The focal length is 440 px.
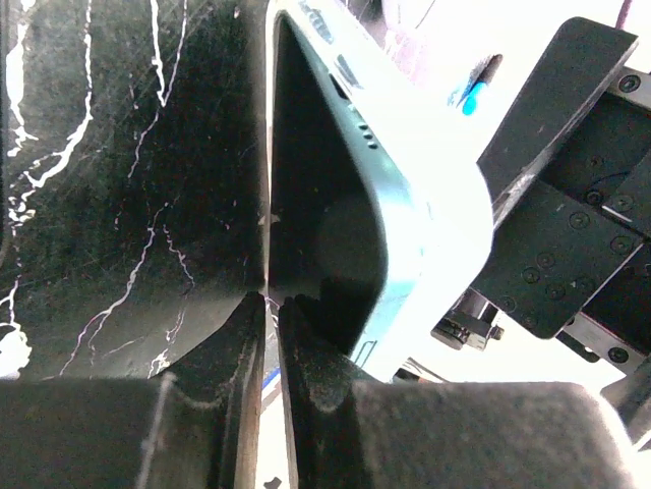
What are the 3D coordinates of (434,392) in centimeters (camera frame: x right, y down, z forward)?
(0.8, 1.1, 3.4)

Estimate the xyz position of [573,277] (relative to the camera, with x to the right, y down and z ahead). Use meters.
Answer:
(0.090, 0.012, 0.170)

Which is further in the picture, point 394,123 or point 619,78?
point 619,78

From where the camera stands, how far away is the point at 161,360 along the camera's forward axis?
0.480 ft

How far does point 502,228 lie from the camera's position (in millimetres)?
181

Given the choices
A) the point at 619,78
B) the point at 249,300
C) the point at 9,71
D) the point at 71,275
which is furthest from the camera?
the point at 619,78

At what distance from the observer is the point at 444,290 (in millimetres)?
79

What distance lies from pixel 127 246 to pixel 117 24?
0.161 ft

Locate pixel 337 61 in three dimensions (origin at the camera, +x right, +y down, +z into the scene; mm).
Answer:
(2, -33, 80)

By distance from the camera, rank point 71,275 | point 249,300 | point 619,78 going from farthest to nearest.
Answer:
1. point 619,78
2. point 249,300
3. point 71,275

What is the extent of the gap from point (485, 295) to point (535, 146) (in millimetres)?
63

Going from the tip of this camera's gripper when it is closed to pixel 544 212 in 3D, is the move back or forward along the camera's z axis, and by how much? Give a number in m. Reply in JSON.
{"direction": "forward", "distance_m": 0.025}

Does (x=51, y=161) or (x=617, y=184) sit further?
(x=617, y=184)

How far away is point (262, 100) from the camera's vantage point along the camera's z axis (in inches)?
4.83

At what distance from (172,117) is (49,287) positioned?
1.72 inches

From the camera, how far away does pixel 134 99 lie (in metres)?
0.080

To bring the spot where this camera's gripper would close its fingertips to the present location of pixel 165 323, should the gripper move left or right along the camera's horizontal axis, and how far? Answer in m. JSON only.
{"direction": "left", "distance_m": 0.032}

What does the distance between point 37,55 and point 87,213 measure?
0.106ft

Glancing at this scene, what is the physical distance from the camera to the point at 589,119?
0.172 meters

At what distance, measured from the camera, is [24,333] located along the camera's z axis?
0.083 meters

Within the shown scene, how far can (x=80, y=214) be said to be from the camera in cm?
8.2

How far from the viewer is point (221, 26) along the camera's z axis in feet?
0.302

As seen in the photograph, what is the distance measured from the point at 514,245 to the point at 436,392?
159mm

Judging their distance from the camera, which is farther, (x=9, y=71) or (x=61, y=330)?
(x=61, y=330)

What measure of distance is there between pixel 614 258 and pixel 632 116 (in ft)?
0.164

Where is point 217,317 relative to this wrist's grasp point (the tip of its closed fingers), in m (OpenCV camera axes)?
(-0.024, 0.010, 0.024)

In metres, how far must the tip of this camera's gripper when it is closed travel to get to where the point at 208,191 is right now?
0.046
